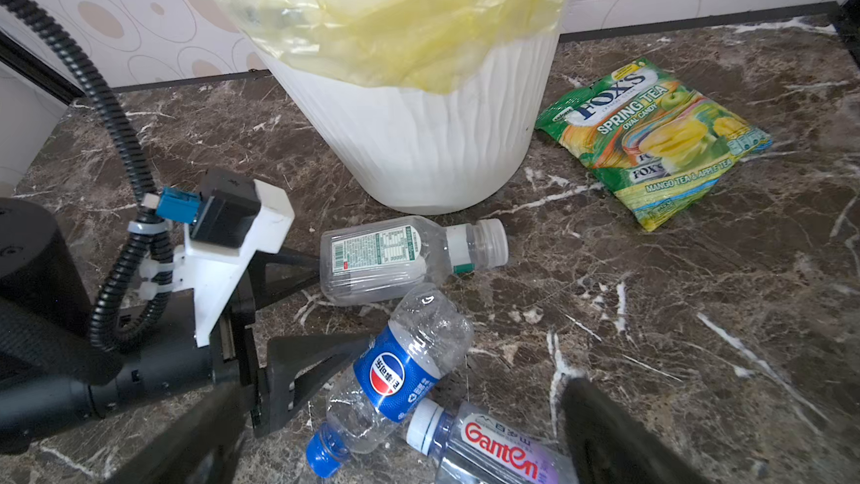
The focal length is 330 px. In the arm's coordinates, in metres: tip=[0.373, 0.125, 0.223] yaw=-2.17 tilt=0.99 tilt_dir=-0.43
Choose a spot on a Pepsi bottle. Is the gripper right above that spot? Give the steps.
Pepsi bottle: at (421, 344)
Where the gripper would land: (461, 401)
Gap right in the image ≈ -0.019 m
Gap up in the image ≈ 0.033 m
Image right, in the arm's axes = (cos(yaw), sin(yaw)) = (cos(-2.17), sin(-2.17)) = (-0.564, -0.826)
Image up, in the arm's axes = (-sin(yaw), cos(yaw)) = (0.826, -0.564)
Move = gap right × image right + gap up × image up = -0.019 × (-0.564, -0.826) + 0.033 × (0.826, -0.564) = (0.038, -0.003) m
Target = tip + move = (0.373, 0.125) + (0.038, -0.003) = (0.411, 0.122) m
Length of the move = √(0.038² + (-0.003)²) = 0.038 m
Lined up (within 0.02 m)? 0.038 ≥ 0.02, so no
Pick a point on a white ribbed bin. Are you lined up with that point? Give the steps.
White ribbed bin: at (431, 152)
Where the gripper would land: (461, 401)
Gap right in the image ≈ 0.002 m
Gap up in the image ≈ 0.151 m
Image right, in the arm's axes = (cos(yaw), sin(yaw)) = (cos(-2.17), sin(-2.17)) = (-0.564, -0.826)
Image up, in the arm's axes = (-sin(yaw), cos(yaw)) = (0.826, -0.564)
Move = gap right × image right + gap up × image up = 0.002 × (-0.564, -0.826) + 0.151 × (0.826, -0.564) = (0.124, -0.087) m
Target = tip + move = (0.373, 0.125) + (0.124, -0.087) = (0.497, 0.038) m
Length of the move = √(0.124² + (-0.087)²) = 0.151 m
Lined up (within 0.02 m)? 0.151 ≥ 0.02, so no
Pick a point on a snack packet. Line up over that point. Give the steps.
Snack packet: at (657, 141)
Where the gripper would land: (461, 401)
Gap right in the image ≈ 0.194 m
Gap up in the image ≈ 0.188 m
Image right, in the arm's axes = (cos(yaw), sin(yaw)) = (cos(-2.17), sin(-2.17)) = (-0.564, -0.826)
Image up, in the arm's axes = (-sin(yaw), cos(yaw)) = (0.826, -0.564)
Move = gap right × image right + gap up × image up = 0.194 × (-0.564, -0.826) + 0.188 × (0.826, -0.564) = (0.046, -0.266) m
Target = tip + move = (0.373, 0.125) + (0.046, -0.266) = (0.419, -0.141) m
Length of the move = √(0.046² + (-0.266)²) = 0.270 m
Lined up to begin with (within 0.02 m)? 0.270 ≥ 0.02, so no
